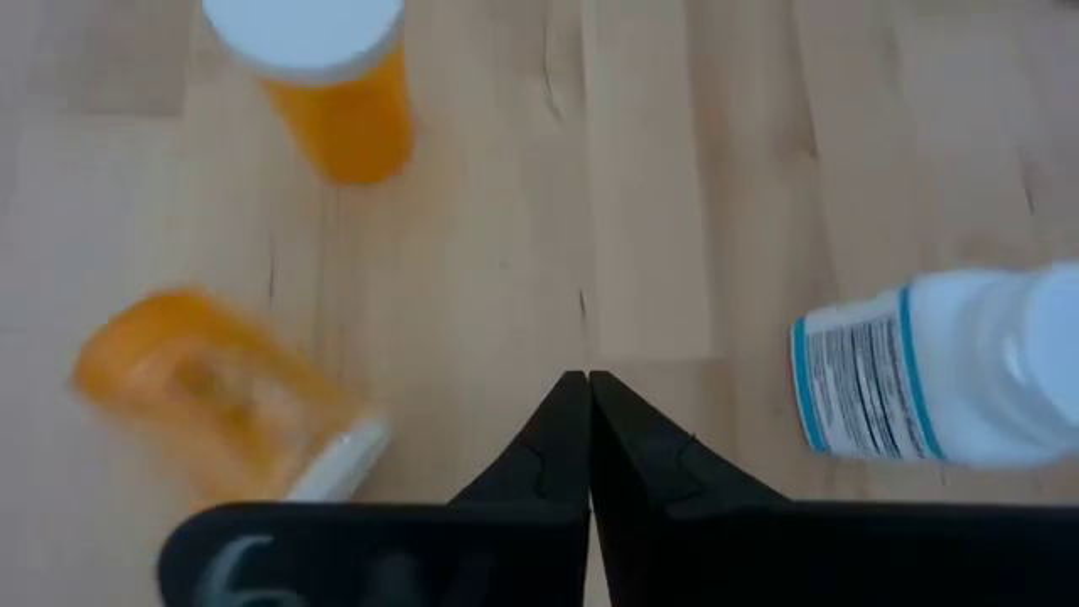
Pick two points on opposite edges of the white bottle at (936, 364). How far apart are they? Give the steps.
Real span ~ 4.9 cm
Opposite edges: (933, 273), (940, 460)
Apparent span = sqrt((940 - 933)**2 + (460 - 273)**2) = 187 px
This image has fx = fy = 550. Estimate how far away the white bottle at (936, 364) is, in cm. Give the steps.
Depth = focal length * real span / apparent span = 550 * 4.9 / 187 = 14.4 cm
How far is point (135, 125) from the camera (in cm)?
17.7
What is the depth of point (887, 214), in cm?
21.2
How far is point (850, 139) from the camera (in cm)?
21.7
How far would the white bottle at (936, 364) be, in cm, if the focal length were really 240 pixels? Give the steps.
Depth = focal length * real span / apparent span = 240 * 4.9 / 187 = 6.3 cm
